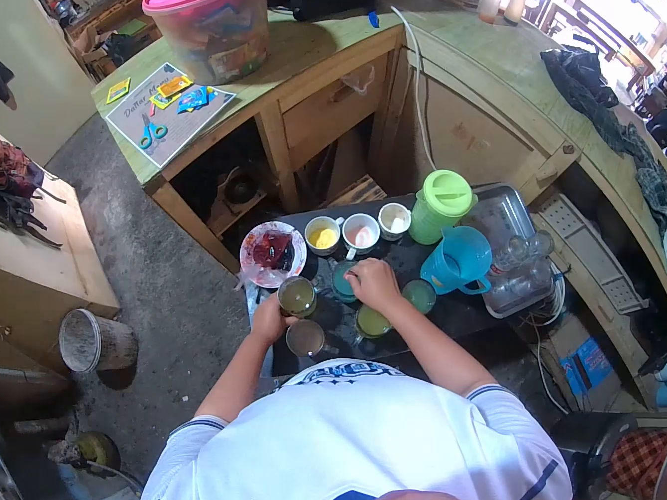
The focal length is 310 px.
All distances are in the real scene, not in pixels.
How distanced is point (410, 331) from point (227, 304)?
1.200 meters

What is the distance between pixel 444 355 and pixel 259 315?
37.6cm

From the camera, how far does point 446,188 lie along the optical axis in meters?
0.600

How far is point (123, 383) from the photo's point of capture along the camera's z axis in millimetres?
1377

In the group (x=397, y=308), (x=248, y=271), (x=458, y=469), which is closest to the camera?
(x=458, y=469)

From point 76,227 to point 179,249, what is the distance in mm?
867

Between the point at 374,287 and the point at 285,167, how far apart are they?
473mm

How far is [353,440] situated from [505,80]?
81.5cm

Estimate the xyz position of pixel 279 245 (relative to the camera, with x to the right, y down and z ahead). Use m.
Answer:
(-0.127, -0.011, 0.722)

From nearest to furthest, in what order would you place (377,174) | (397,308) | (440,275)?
(397,308) < (440,275) < (377,174)

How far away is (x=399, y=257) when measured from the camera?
779mm

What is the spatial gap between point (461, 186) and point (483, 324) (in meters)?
0.365

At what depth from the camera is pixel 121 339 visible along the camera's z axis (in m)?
1.265

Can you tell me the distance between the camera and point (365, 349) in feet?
2.274

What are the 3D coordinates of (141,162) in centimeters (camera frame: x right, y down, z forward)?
(-37.9, -17.4, 50.5)

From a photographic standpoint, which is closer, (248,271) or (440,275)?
(440,275)

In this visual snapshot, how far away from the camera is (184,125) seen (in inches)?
20.99

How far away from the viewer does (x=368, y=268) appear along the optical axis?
0.544 m

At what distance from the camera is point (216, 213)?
826mm

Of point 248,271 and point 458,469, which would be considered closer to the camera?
point 458,469

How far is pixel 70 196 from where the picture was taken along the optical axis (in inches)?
67.25

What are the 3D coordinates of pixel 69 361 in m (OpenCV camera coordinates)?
(-1.359, 0.585, 1.072)
